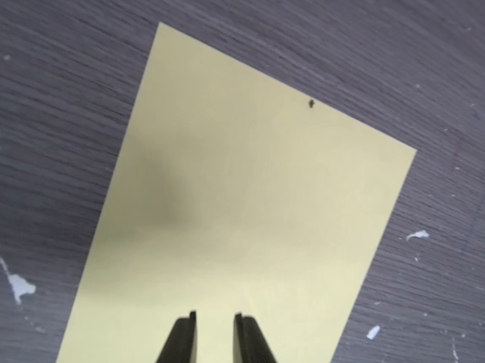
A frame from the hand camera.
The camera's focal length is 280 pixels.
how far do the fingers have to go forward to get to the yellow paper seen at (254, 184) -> 54 millimeters
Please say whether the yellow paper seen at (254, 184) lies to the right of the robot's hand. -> Yes
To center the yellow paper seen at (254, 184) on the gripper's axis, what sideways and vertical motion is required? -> 23 millimeters to the right, 27 millimeters up
